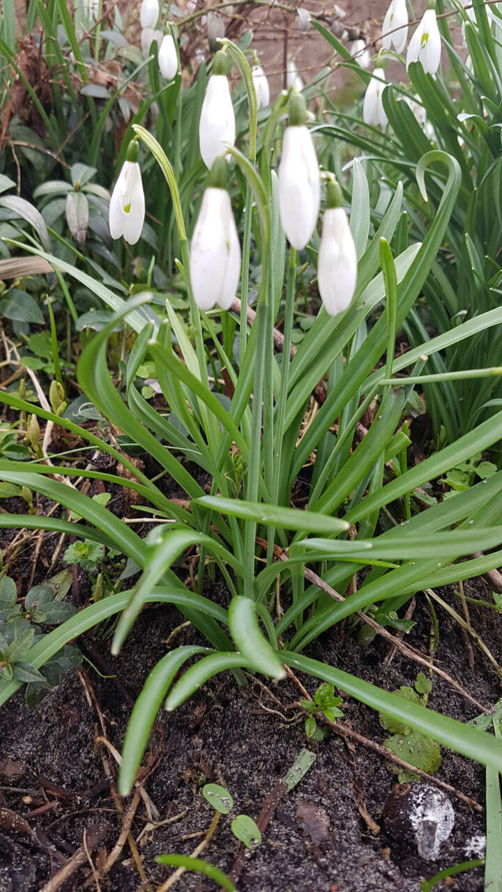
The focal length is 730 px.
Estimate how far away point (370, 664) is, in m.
0.213
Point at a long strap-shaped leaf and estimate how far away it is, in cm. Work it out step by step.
Pixel: (119, 410)
Edges: (90, 341), (192, 497)
Span in pixels = sqrt((192 - 90)**2 + (497 - 341)**2) = 186 px
Physical span ~ 4.1 cm
Depth = focal length * physical span / span in pixels = 730 * 4.1 / 186 = 16.1 cm
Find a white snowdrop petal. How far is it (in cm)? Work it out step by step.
Pixel: (215, 251)
Edges: (210, 309), (216, 188)
Span in pixels = sqrt((216 - 210)**2 + (309 - 188)**2) = 121 px
Physical span ~ 2.2 cm
Depth = focal length * physical span / span in pixels = 730 * 2.2 / 121 = 13.3 cm
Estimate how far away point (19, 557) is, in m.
0.244
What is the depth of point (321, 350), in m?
0.196
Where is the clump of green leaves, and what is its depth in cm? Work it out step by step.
Pixel: (412, 738)
Edges: (413, 780), (418, 674)
Span in pixels = sqrt((418 - 413)**2 + (780 - 674)**2) = 106 px
Physical span ~ 2.8 cm
Depth = focal length * physical span / span in pixels = 730 * 2.8 / 106 = 19.3 cm
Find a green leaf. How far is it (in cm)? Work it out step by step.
Pixel: (149, 713)
Edges: (119, 791), (181, 647)
Span in pixels = sqrt((181 - 119)**2 + (791 - 647)**2) = 157 px
Physical span ~ 3.1 cm
Depth = focal length * physical span / span in pixels = 730 * 3.1 / 157 = 14.4 cm
